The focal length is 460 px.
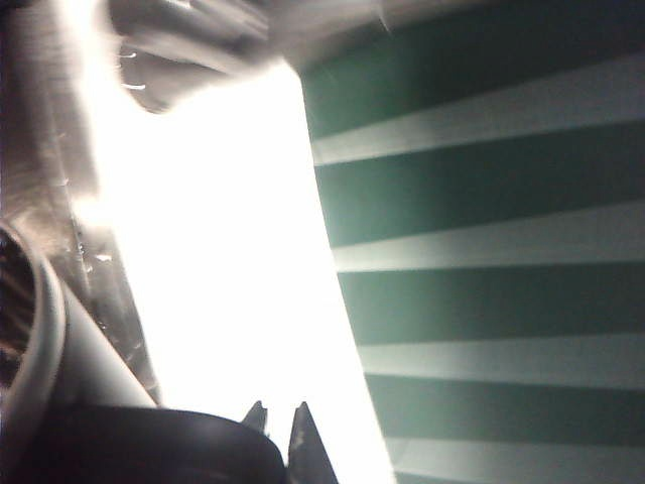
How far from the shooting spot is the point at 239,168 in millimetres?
316

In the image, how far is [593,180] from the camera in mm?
239

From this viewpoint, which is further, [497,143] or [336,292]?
[336,292]

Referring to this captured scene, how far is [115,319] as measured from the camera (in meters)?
0.23

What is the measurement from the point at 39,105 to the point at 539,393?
0.31 m

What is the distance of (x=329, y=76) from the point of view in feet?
0.95

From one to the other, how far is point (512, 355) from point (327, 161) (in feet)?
0.55

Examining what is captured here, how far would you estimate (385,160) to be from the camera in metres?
0.29

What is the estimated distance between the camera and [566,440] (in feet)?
0.91

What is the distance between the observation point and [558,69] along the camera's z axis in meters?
0.24

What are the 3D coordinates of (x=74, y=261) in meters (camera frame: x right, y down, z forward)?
(-0.118, 0.010, 0.214)

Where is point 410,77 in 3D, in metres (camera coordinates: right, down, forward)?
(0.048, -0.095, 0.269)

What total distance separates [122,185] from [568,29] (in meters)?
0.24

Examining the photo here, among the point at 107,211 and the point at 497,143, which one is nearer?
the point at 107,211

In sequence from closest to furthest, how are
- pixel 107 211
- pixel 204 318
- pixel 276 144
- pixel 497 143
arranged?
1. pixel 107 211
2. pixel 497 143
3. pixel 204 318
4. pixel 276 144

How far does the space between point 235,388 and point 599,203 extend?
240 millimetres

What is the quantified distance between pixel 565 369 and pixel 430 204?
0.12 meters

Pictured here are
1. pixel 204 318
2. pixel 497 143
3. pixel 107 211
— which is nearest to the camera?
pixel 107 211

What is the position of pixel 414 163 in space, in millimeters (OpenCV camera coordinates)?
(53, -47, 279)

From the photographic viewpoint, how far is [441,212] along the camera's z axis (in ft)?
0.91

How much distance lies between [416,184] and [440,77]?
0.204ft

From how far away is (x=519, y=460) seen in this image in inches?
11.59

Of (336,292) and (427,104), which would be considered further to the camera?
(336,292)
